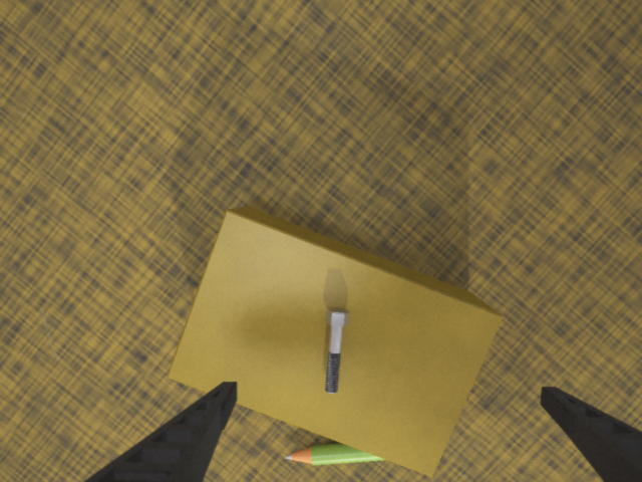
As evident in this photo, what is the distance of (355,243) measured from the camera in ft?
0.83

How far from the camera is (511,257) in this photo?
0.25 metres

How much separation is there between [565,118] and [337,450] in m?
0.22

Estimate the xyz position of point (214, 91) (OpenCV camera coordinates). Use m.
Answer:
(-0.058, -0.081, 0.245)

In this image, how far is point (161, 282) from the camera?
257 mm

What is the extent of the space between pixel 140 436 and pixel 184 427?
0.590 ft

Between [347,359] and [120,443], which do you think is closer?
[347,359]

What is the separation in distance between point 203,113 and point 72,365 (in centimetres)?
16.4

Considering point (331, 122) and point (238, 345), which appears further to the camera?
point (331, 122)

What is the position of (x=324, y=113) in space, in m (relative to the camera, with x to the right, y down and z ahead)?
(0.002, -0.069, 0.245)

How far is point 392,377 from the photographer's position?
205 millimetres

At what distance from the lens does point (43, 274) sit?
10.18 inches

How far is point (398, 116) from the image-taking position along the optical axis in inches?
9.62

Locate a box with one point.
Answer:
(286,333)

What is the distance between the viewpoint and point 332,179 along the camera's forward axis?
0.816 ft

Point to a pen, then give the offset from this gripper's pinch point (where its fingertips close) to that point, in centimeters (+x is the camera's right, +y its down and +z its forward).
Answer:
[332, 455], offset (-1.5, 7.2, 11.0)

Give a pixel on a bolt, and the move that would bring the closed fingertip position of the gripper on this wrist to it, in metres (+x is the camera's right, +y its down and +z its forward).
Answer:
(335, 345), offset (-0.015, -0.003, 0.052)

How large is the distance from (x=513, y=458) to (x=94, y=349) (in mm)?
251

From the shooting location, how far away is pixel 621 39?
23.7 cm

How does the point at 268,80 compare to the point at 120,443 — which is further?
the point at 120,443
